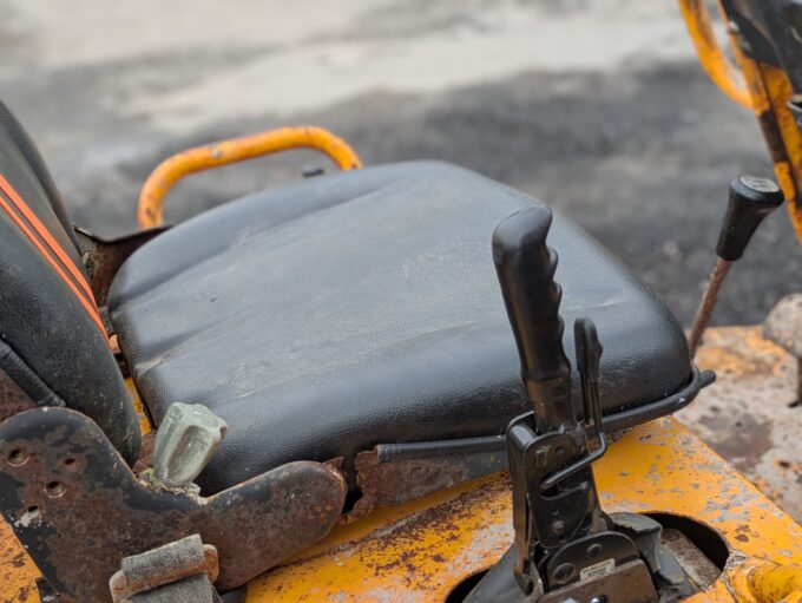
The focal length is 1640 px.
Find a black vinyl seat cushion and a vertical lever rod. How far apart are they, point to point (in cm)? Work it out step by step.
Black vinyl seat cushion: pixel (365, 319), depth: about 125.6 cm
Vertical lever rod: pixel (735, 240), depth: about 142.5 cm
Difference in the image plane: about 32.4 cm
Depth difference = 142.5 - 125.6 = 16.9 cm
Distance = sqrt(difference in the image plane^2 + depth difference^2) = sqrt(32.4^2 + 16.9^2) = 36.5 cm
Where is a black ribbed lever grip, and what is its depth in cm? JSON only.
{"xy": [536, 312], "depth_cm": 102.5}
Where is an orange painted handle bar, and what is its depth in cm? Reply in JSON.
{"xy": [236, 155], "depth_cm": 167.8}
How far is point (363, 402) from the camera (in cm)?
116.9
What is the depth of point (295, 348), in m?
1.240
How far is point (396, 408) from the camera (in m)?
1.170
